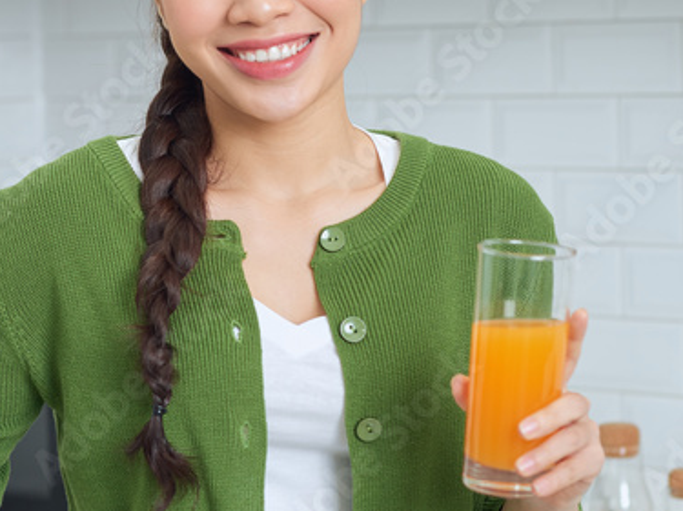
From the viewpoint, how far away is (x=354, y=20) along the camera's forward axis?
4.58 feet

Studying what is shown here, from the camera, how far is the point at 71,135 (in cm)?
276

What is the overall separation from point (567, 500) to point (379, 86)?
1180mm

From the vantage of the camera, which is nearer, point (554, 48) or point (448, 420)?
point (448, 420)

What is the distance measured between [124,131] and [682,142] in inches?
35.0

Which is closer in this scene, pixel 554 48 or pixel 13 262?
pixel 13 262

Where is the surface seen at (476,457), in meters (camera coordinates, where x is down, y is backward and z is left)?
(0.14, -1.29, -0.09)

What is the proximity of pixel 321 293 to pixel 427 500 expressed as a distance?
18 centimetres

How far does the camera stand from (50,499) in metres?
2.31

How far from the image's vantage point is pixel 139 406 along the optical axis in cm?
141

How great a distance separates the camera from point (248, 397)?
139cm

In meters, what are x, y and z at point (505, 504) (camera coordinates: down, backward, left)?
(0.20, -1.45, -0.13)

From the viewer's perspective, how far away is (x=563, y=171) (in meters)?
2.30

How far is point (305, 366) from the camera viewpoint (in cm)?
140

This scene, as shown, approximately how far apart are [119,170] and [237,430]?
0.23 metres

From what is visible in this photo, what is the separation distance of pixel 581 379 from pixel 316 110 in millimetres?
975

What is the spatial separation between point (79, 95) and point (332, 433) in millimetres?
1450

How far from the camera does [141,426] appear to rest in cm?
141

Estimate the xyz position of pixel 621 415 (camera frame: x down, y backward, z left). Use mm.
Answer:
(199, -2297, -349)

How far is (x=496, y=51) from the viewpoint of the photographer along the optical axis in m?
2.33
